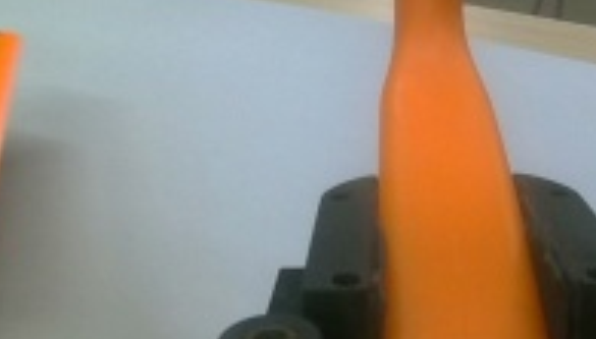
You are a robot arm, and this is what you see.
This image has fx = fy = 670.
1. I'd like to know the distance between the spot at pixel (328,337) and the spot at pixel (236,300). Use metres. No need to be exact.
about 0.16 metres
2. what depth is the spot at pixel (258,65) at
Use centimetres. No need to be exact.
about 38 centimetres
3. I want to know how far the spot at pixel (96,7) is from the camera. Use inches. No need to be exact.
about 19 inches
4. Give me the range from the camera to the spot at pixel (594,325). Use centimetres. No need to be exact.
about 7 centimetres
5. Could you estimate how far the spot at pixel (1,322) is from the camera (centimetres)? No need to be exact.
about 23 centimetres
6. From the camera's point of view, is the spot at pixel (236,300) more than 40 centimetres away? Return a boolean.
false
